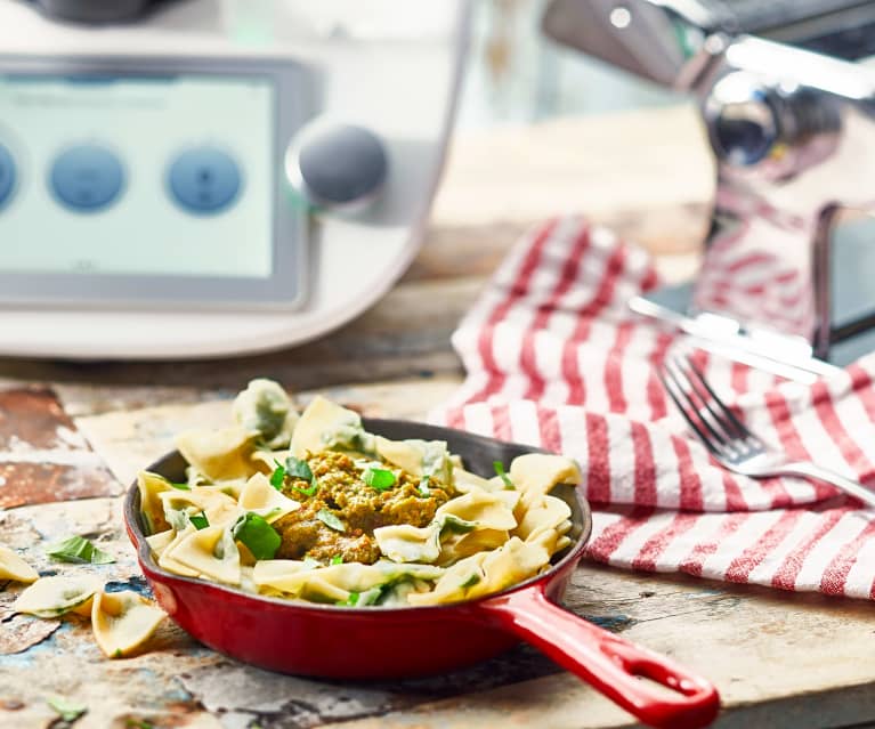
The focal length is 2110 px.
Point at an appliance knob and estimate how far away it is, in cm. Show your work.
Position in the image: (337, 167)
Endpoints: (285, 154), (386, 177)
Size in pixels = √((386 - 285)² + (177 - 154)²) = 104 px
Physical size ≈ 5.7 cm
Distance = focal length · physical size / size in pixels = 2110 · 5.7 / 104 = 115.6 cm
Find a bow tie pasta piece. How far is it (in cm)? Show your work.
Position in the image: (486, 573)
Endpoints: (408, 601), (545, 550)
Size in pixels = √((545 - 408)² + (601 - 550)²) = 146 px
Physical size ≈ 5.8 cm
Distance = focal length · physical size / size in pixels = 2110 · 5.8 / 146 = 83.8 cm
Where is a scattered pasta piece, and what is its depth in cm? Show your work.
Position in the image: (123, 622)
Endpoints: (94, 632), (160, 608)
Size in pixels = √((160 - 94)² + (632 - 608)²) = 70 px
Physical size ≈ 2.9 cm
Distance = focal length · physical size / size in pixels = 2110 · 2.9 / 70 = 87.4 cm
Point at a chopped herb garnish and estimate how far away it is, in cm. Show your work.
Position in the image: (79, 552)
Endpoints: (47, 547), (114, 558)
Size in pixels = √((114 - 47)² + (558 - 547)²) = 68 px
Physical size ≈ 3.1 cm
Distance = focal length · physical size / size in pixels = 2110 · 3.1 / 68 = 96.2 cm
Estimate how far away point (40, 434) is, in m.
1.095
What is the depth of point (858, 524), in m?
0.999
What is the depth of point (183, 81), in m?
1.188
